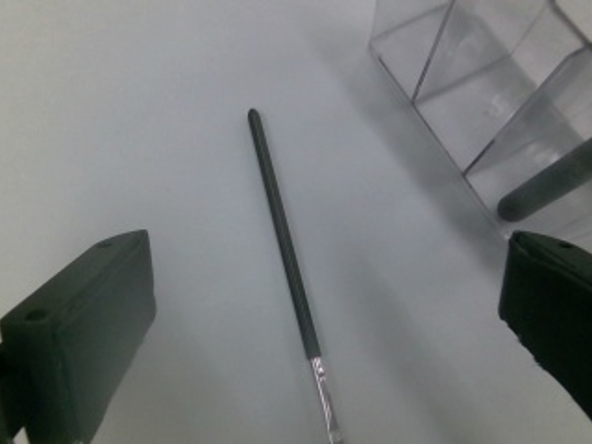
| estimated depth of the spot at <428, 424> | 151 mm |
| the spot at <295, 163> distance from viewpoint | 183 mm |
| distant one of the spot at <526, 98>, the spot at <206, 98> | The spot at <206, 98> |
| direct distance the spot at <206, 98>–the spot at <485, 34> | 125 mm |
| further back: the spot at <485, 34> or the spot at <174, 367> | The spot at <174, 367> |
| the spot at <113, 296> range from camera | 75 mm |
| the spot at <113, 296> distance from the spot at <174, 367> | 99 mm |
